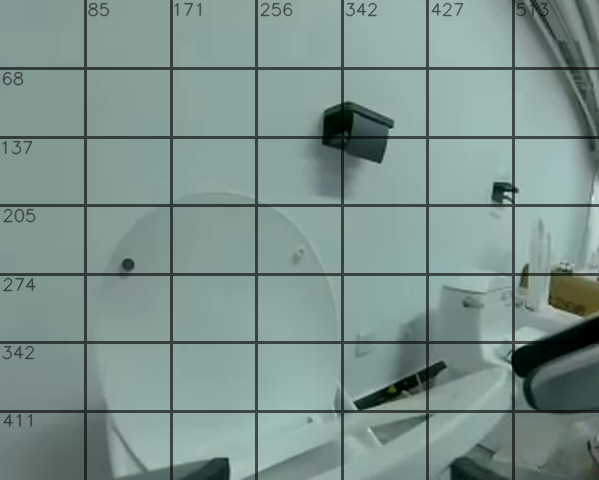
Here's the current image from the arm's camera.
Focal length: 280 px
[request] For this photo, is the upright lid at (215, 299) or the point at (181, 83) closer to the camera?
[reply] upright lid at (215, 299)
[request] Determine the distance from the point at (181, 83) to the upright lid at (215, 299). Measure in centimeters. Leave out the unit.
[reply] 50.8
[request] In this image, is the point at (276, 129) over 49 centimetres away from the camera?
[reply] yes
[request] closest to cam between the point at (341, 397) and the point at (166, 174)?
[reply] point at (341, 397)
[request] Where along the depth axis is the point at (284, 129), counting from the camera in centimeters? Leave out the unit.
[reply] 74.5
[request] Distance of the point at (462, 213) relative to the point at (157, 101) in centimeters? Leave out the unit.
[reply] 124.5
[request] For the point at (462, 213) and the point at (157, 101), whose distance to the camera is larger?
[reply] point at (462, 213)
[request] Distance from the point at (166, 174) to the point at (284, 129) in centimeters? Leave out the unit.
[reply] 30.7
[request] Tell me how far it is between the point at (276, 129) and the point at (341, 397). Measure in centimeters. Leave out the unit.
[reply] 64.9
